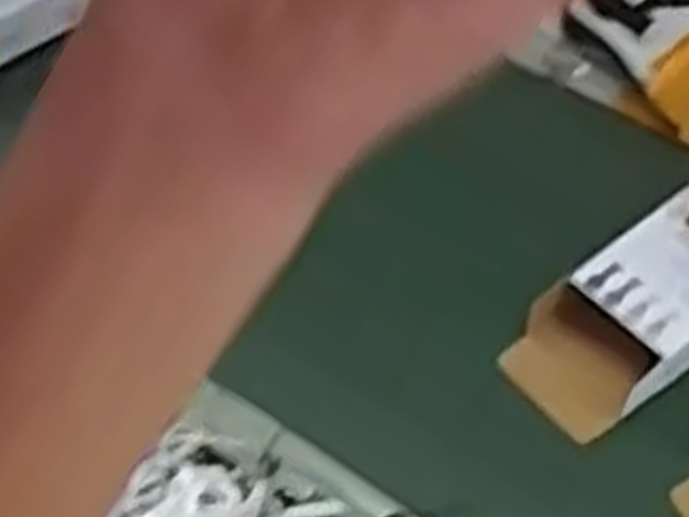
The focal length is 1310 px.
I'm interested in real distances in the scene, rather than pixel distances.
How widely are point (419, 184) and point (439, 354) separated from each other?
5.02 inches

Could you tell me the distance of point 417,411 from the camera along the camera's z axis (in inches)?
36.36

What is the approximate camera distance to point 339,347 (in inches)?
37.26

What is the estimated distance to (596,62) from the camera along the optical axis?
1.095 metres

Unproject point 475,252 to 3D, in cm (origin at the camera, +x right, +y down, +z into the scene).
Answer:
(9.6, -0.5, 95.6)

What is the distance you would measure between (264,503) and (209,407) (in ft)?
0.282

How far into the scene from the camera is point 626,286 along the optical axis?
89.2 cm

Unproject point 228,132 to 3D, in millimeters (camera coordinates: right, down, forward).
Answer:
(-19, -21, 223)

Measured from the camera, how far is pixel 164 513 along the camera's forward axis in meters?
0.784

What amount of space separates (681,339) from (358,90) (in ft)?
2.268

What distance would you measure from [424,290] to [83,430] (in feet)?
2.322

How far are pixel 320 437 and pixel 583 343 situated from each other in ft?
0.630

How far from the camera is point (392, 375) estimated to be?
941mm

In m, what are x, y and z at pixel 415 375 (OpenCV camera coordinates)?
(0.052, 0.083, 0.937)

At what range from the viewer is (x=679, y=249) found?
90.5 cm

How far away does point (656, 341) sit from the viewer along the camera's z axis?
0.870m

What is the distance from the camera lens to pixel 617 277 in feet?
2.943
